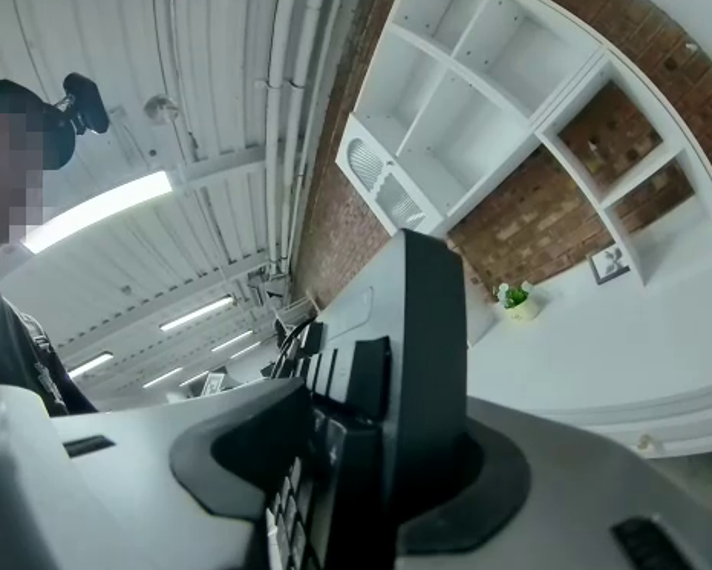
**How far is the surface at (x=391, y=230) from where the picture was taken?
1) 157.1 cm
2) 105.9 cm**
2)

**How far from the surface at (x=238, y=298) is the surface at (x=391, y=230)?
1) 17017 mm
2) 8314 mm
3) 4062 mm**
3)

